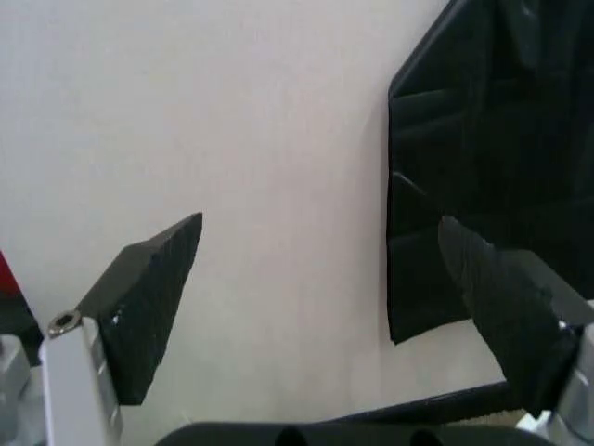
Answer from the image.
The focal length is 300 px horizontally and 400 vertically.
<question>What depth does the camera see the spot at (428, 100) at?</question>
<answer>31.0 cm</answer>
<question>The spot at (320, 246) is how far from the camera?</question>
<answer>38.0 cm</answer>
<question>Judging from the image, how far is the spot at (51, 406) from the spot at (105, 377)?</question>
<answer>1.1 cm</answer>
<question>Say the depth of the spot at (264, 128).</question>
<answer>32.4 cm</answer>
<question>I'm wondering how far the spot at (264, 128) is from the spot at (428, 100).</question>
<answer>17.3 cm</answer>
